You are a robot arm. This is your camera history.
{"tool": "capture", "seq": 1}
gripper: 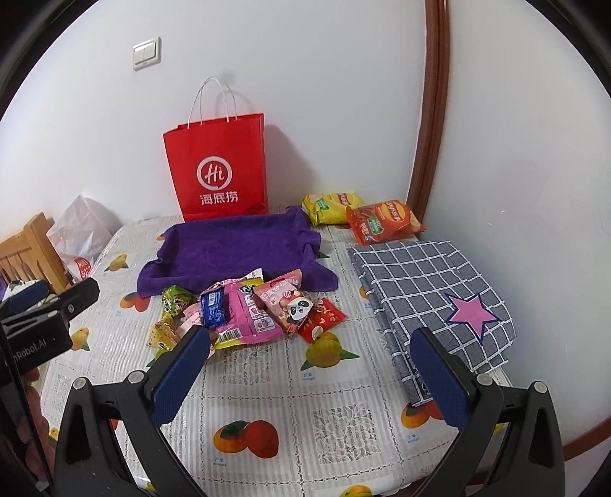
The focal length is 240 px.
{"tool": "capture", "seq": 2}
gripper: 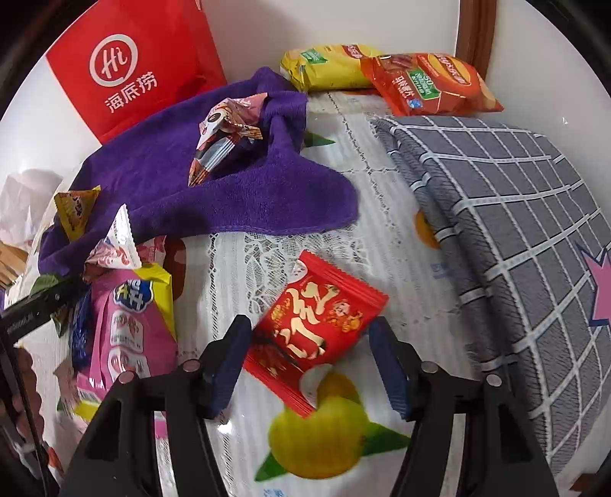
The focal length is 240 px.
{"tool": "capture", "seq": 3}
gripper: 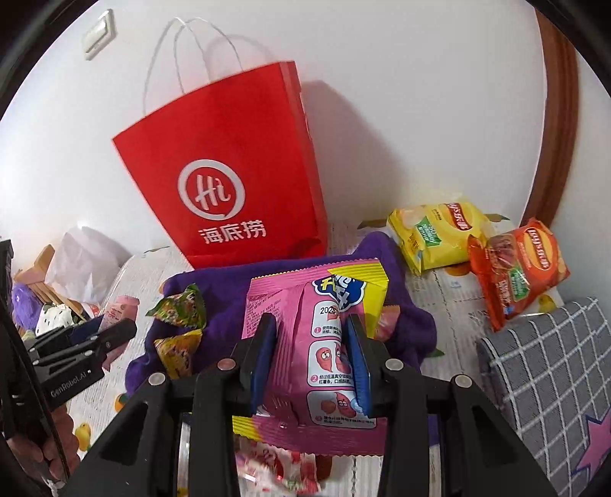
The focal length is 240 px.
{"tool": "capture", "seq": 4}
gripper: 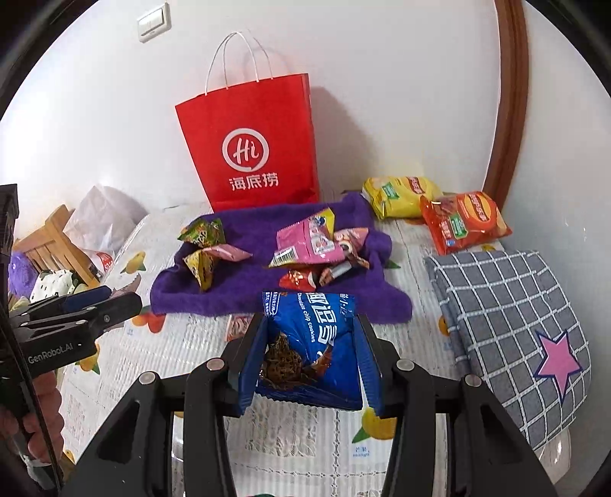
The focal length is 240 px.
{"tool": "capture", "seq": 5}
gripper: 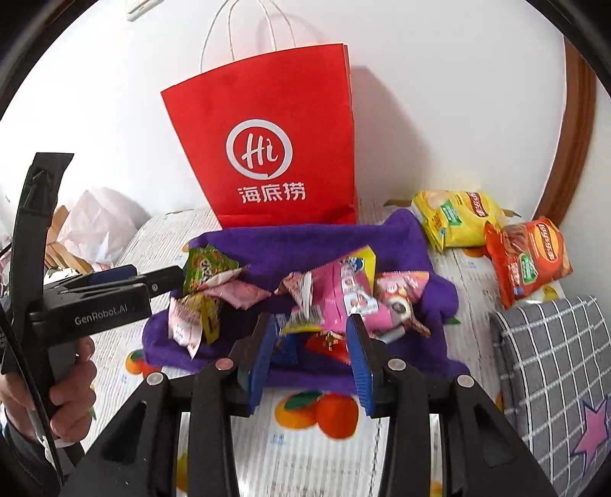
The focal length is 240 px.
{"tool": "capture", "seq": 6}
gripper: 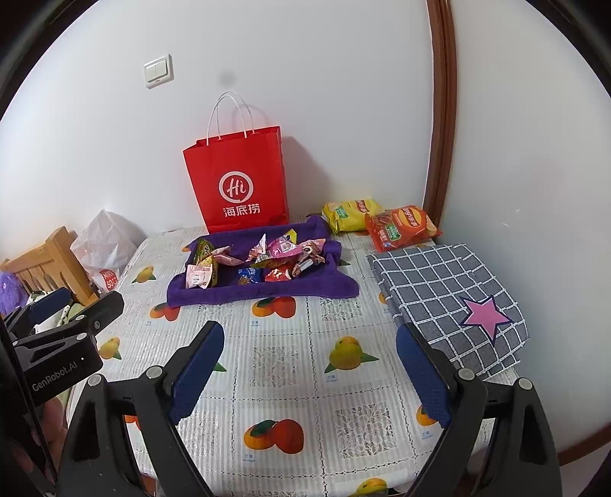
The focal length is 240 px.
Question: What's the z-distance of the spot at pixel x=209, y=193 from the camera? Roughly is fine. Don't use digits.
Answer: fifty-three centimetres

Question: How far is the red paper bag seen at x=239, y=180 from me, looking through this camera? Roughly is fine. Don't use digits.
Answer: fifty-one centimetres

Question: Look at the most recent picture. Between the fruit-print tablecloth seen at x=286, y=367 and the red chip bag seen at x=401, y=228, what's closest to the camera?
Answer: the fruit-print tablecloth

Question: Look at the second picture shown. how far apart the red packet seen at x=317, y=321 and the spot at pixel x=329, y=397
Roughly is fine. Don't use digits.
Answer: four centimetres

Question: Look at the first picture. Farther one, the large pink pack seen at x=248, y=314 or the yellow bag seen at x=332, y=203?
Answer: the yellow bag

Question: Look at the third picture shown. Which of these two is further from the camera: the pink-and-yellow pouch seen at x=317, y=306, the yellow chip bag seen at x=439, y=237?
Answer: the yellow chip bag

